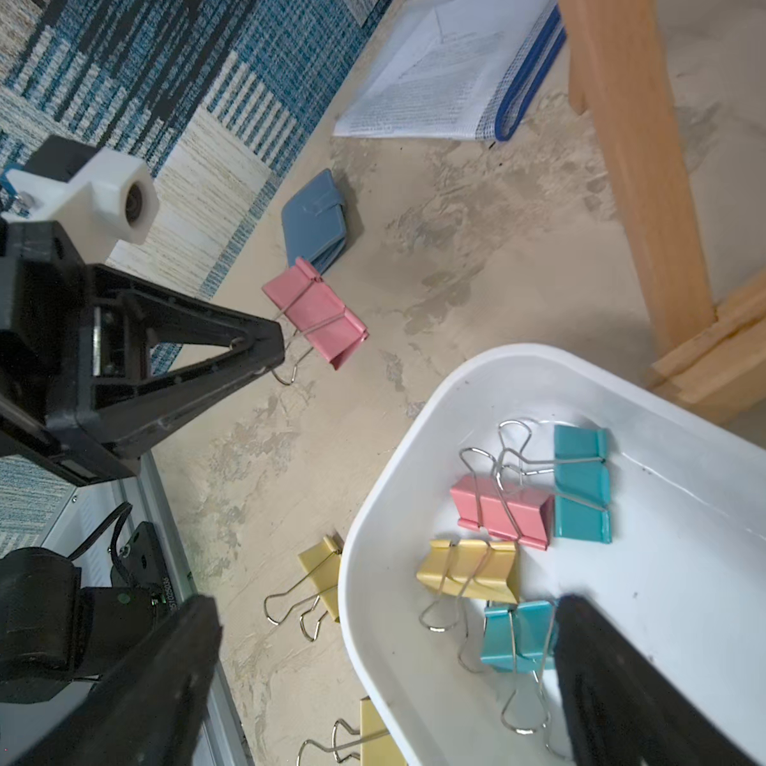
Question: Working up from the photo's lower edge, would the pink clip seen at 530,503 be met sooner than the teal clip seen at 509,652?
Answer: no

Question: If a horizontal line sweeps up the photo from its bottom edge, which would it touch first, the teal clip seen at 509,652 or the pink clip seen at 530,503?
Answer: the teal clip

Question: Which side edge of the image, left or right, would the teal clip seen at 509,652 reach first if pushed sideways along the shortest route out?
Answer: right

